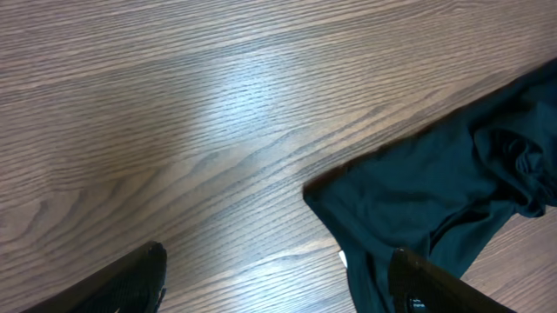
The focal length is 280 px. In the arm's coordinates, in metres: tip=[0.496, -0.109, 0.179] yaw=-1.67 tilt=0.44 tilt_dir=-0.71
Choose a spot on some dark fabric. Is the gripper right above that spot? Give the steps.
Dark fabric: pixel (426, 198)
Spot straight below the gripper: (228, 173)
Offset right in the picture ≈ 0.213 m
Offset up in the picture ≈ -0.032 m
Picture right, in the arm's axes = (cos(yaw), sin(yaw)) = (cos(-1.67), sin(-1.67)) = (-0.099, -0.995)
Picture up, in the arm's axes = (-sin(yaw), cos(yaw)) = (0.995, -0.099)
Move = offset right × picture right + offset up × picture up = 0.213 × (-0.099, -0.995) + (-0.032) × (0.995, -0.099) = (-0.053, -0.209) m
New position = tip + move = (0.496, -0.109) + (-0.053, -0.209) = (0.443, -0.318) m
Distance to move = √((-0.053)² + (-0.209)²) = 0.216 m
Lined up (within 0.02 m)? 0.216 ≥ 0.02, so no
